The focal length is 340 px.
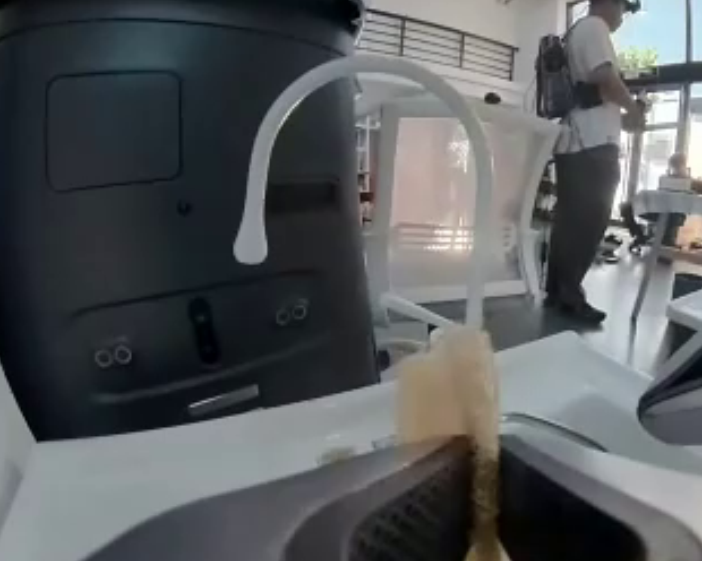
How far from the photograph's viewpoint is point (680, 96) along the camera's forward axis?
273.7 cm

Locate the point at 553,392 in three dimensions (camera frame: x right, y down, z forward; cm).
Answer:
(24.8, 15.1, 36.9)

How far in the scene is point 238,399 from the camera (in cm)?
50.3

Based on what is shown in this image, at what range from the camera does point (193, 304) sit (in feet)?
1.479

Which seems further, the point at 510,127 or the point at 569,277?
the point at 569,277

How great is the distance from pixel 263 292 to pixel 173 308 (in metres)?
0.118

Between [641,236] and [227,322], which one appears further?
[641,236]

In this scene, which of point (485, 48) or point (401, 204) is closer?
point (401, 204)

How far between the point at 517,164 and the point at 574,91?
0.956 metres

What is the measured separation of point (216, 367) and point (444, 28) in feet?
22.223

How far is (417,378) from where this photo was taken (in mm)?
109

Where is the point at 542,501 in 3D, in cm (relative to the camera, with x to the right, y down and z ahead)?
(4.4, 5.9, 7.0)

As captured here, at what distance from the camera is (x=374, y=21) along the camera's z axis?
16.355 feet

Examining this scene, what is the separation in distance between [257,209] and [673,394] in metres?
0.327

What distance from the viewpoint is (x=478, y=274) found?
0.942 feet

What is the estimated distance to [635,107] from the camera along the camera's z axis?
3.446 ft

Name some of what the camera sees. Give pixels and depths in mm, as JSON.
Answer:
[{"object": "sponge", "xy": [472, 390], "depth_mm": 97}, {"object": "black cabinet", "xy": [168, 204], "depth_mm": 407}]

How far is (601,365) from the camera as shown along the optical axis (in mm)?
379
